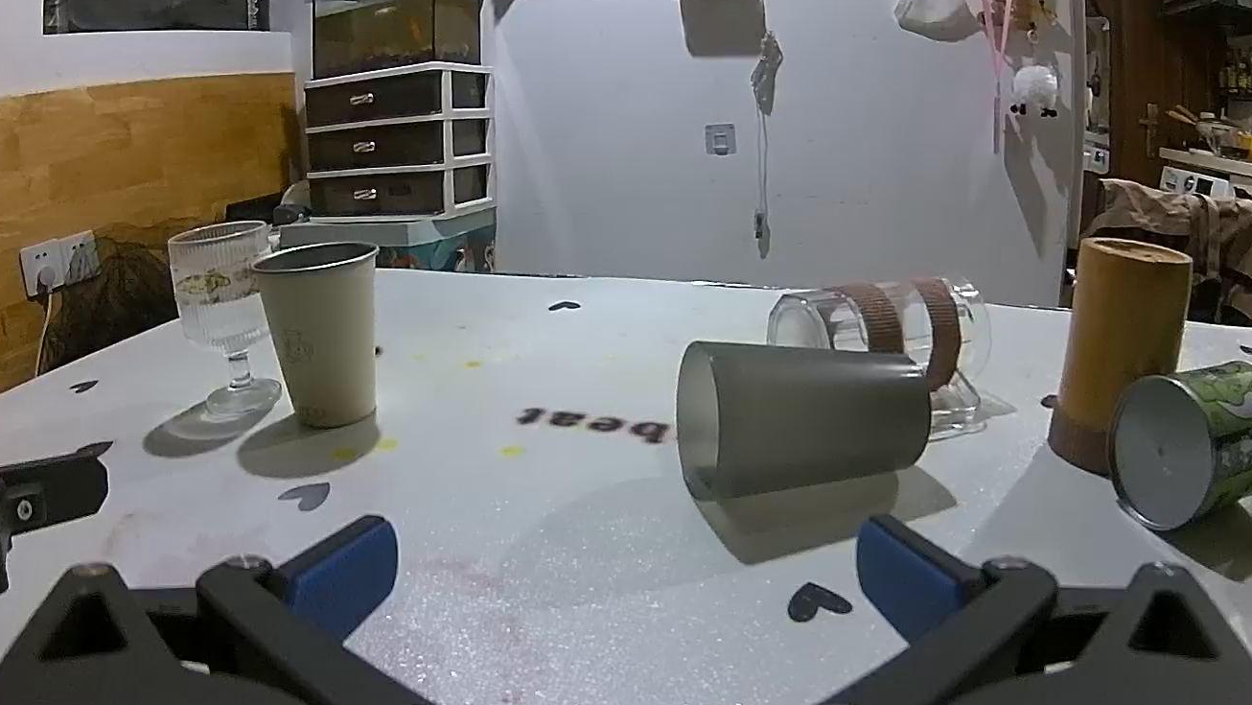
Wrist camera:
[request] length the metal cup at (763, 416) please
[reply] 0.124 metres
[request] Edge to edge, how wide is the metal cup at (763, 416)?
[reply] 0.062 metres
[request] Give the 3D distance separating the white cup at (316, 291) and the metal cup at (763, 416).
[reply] 0.255 metres
